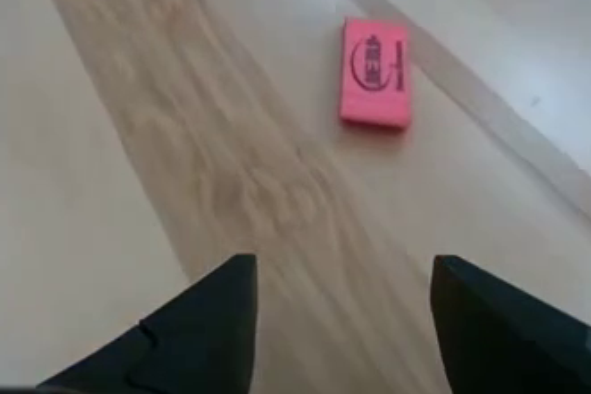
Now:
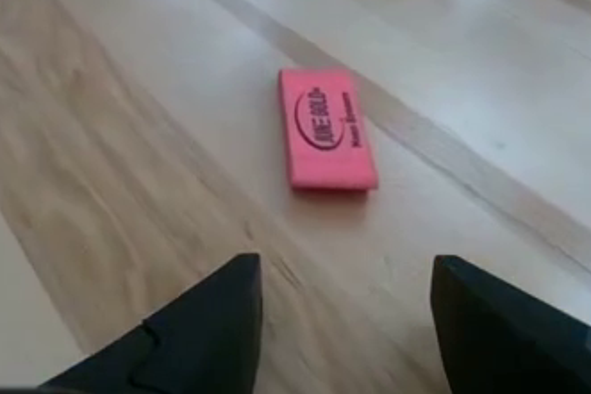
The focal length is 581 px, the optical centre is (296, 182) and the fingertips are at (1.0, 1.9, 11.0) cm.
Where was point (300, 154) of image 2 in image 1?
[350, 92]
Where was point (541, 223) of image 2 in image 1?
[556, 173]
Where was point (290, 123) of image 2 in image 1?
[346, 65]
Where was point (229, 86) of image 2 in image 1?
[299, 27]
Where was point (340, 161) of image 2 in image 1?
[382, 101]
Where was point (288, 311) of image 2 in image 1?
[322, 213]
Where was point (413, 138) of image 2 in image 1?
[455, 86]
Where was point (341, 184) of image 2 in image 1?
[380, 121]
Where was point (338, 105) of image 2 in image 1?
[391, 52]
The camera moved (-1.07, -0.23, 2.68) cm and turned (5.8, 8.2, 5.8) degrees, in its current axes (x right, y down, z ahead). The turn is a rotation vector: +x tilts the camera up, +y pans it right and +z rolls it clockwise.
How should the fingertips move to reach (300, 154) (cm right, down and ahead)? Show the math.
Match in image 1: (350, 92)
Lens distortion: small
With the camera's turn undone = (350, 92) rotated by (-5.8, -8.2, -5.8) degrees = (260, 151)
Disparity in x = 260 - 300 = -40 px
Pixels from centre = 260 - 296 = -36 px
Depth = (focal length × move right - pixels from centre × move ahead) / disparity = (581 × (-1.07) - (-36) × 2.68) / (-40) = (-621.67 - (-96.48)) / (-40) = -525.19 / (-40) = 13.1 cm
Right of the camera = (x - centre x) × depth / focal length = (300 - 296) × 13.1 / 581 = 0.1 cm
Down from the camera = (y - centre y) × depth / focal length = (154 - 182) × 13.1 / 581 = -0.6 cm
Offset = (right, down, depth) - fingertips = (0.1, -0.6, 13.1) - (1.0, 1.9, 11.0) = (-0.9, -2.5, 2.1) cm
Between the fingers? no
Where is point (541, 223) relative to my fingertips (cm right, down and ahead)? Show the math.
Match in image 1: (556, 173)
Lens distortion: small
With the camera's turn undone = (556, 173) rotated by (-5.8, -8.2, -5.8) degrees = (463, 210)
Disparity in x = 463 - 541 = -78 px
Pixels from centre = 463 - 296 = 167 px
Depth = (focal length × move right - pixels from centre × move ahead) / disparity = (581 × (-1.07) - 167 × 2.68) / (-78) = (-621.67 - 447.56) / (-78) = -1069.23 / (-78) = 13.7 cm
Right of the camera = (x - centre x) × depth / focal length = (541 - 296) × 13.7 / 581 = 5.8 cm
Down from the camera = (y - centre y) × depth / focal length = (223 - 182) × 13.7 / 581 = 1.0 cm
Offset = (right, down, depth) - fingertips = (5.8, 1.0, 13.7) - (1.0, 1.9, 11.0) = (4.8, -0.9, 2.7) cm
Between the fingers? no
